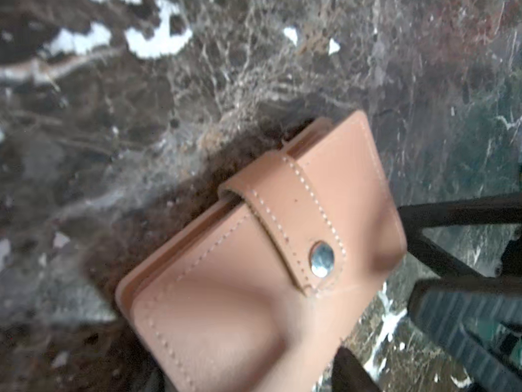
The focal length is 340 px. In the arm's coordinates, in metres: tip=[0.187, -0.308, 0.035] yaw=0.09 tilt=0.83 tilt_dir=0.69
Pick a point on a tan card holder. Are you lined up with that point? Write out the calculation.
Tan card holder: pixel (242, 304)
Spot straight below the gripper: (245, 366)
Error right in the image: about -0.003 m
Error up in the image: about 0.018 m
Image right, in the arm's axes = (cos(yaw), sin(yaw)) = (cos(0.09), sin(0.09)) = (0.996, 0.090)
Image up, in the arm's axes = (-sin(yaw), cos(yaw)) = (-0.090, 0.996)
Move = error right * image right + error up * image up = -0.003 * (0.996, 0.090) + 0.018 * (-0.090, 0.996) = (-0.005, 0.018) m
Goal = tip + move = (0.187, -0.308) + (-0.005, 0.018) = (0.182, -0.290) m
Distance to move = sqrt((-0.005)^2 + 0.018^2) = 0.019 m
Lined up (within 0.02 m)? 0.019 < 0.02, so yes
